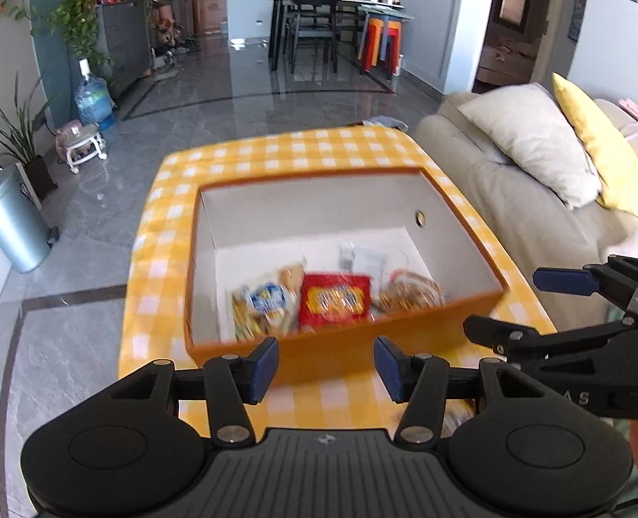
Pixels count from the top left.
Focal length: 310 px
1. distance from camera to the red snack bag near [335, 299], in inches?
The camera is 13.3 inches from the red snack bag near [335, 299].
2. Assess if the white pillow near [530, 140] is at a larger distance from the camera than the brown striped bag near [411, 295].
Yes
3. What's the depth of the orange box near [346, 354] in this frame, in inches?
About 10.2 inches from the camera.
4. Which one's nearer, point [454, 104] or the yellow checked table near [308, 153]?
It's the yellow checked table near [308, 153].
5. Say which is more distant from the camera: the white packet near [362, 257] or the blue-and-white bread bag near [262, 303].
My answer is the white packet.
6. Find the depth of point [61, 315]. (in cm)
Approximately 75.1 centimeters.
